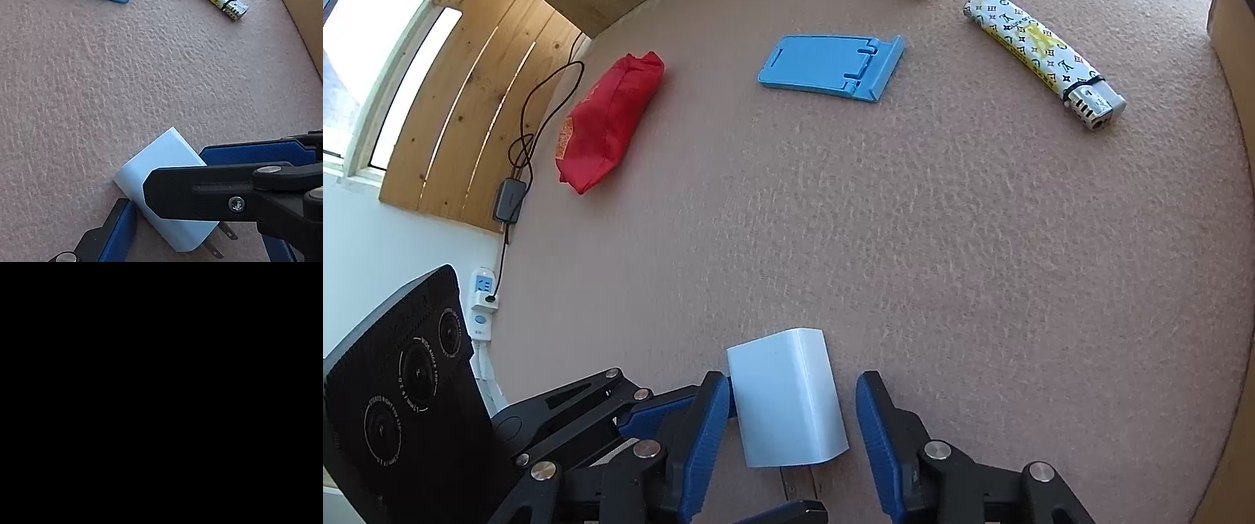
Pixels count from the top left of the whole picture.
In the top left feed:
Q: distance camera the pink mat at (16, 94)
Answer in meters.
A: 0.128 m
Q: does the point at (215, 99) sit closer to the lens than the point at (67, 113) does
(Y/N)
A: N
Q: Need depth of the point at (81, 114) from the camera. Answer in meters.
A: 0.138 m
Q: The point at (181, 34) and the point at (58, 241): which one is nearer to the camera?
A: the point at (58, 241)
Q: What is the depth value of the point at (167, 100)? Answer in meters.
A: 0.160 m
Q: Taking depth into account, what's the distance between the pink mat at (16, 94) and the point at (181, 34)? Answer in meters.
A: 0.115 m
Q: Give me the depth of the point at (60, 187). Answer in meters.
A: 0.121 m
